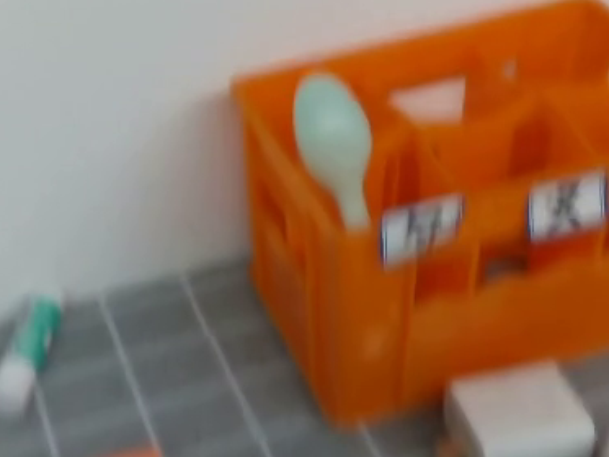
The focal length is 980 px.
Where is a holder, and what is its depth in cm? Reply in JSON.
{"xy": [479, 242], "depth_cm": 43.7}
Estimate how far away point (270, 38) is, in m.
0.500
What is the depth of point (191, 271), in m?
0.585
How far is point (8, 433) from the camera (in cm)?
50.6
